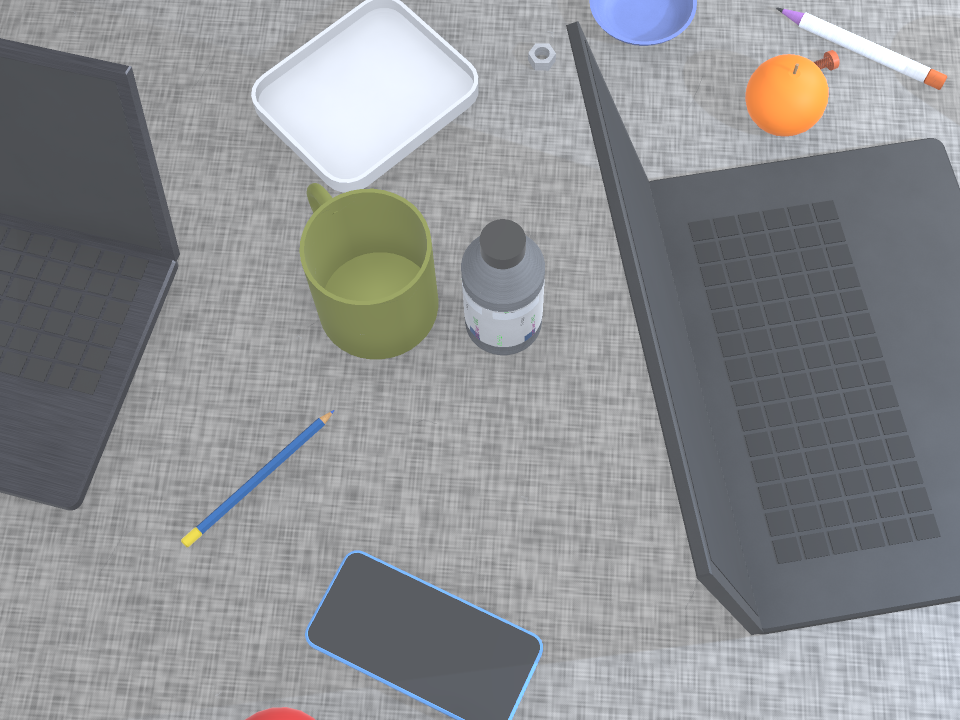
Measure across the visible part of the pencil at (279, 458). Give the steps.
Actual size ≈ 13.5 cm
Opposite edges: (184, 543), (332, 411)
Apparent size = √((332 − 184)² + (543 − 411)²) = 198 px
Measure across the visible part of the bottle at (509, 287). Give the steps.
Actual size ≈ 5.4 cm
Opposite edges: (462, 287), (543, 287)
Apparent size = 543 − 462 = 81 px
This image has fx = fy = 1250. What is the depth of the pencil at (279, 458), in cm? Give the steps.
Distance from the camera = focal length × actual size / apparent size = 1250 × 13.5 / 198 = 85.2 cm
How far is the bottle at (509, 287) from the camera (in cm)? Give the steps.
Distance from the camera = focal length × actual size / apparent size = 1250 × 5.4 / 81 = 83.3 cm
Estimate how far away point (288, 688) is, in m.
0.815
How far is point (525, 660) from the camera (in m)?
0.811
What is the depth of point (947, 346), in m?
0.889
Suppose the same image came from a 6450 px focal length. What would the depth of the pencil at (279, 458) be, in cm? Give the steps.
Distance from the camera = focal length × actual size / apparent size = 6450 × 13.5 / 198 = 439.8 cm
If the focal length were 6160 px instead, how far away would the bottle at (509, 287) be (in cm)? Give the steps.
Distance from the camera = focal length × actual size / apparent size = 6160 × 5.4 / 81 = 410.7 cm
